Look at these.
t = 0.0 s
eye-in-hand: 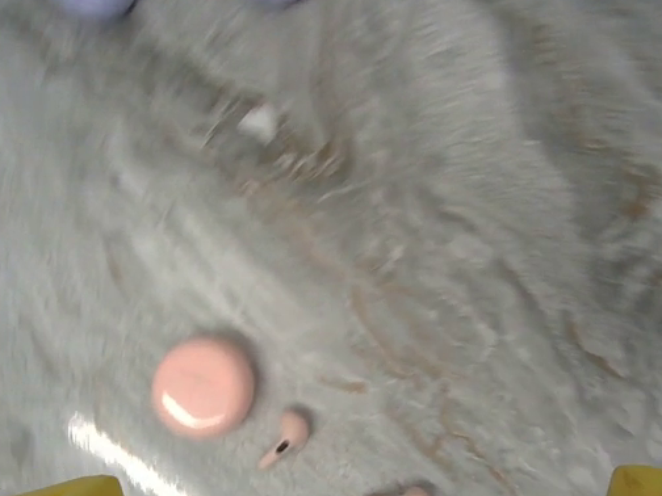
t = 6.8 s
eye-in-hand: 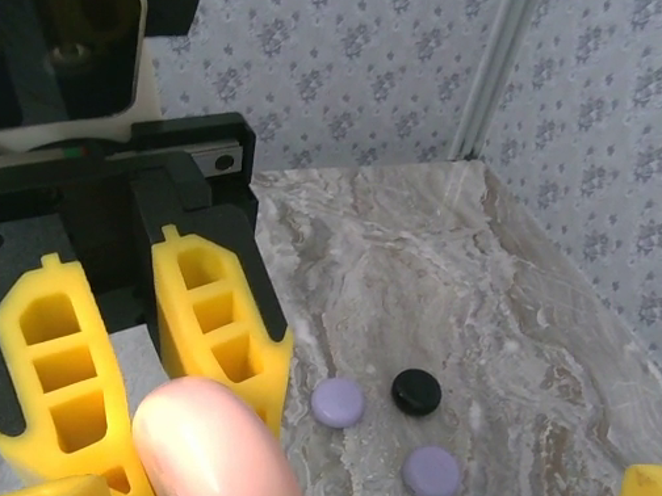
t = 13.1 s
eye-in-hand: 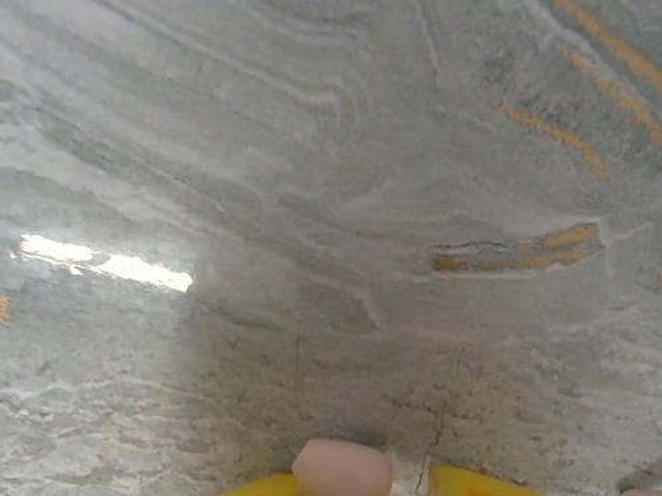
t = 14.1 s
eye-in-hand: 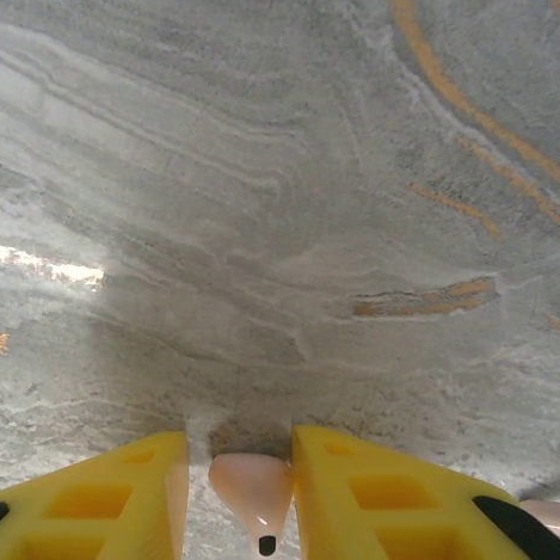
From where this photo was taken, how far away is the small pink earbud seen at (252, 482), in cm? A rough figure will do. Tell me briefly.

About 9 cm.

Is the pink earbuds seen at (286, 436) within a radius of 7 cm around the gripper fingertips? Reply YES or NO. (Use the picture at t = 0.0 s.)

NO.

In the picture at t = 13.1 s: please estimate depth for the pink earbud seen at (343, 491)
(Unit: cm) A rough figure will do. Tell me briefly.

I'd estimate 8 cm.

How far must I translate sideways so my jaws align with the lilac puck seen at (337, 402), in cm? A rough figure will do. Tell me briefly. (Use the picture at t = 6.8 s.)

Approximately 2 cm left.

